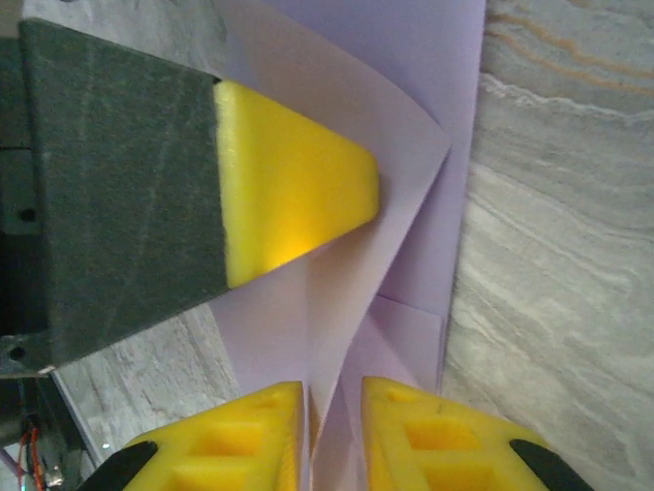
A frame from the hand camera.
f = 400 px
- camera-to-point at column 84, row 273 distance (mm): 65
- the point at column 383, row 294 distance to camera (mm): 101
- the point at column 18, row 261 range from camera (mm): 72
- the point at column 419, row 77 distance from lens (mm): 91
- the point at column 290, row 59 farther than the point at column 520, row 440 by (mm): 56
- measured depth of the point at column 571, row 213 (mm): 73
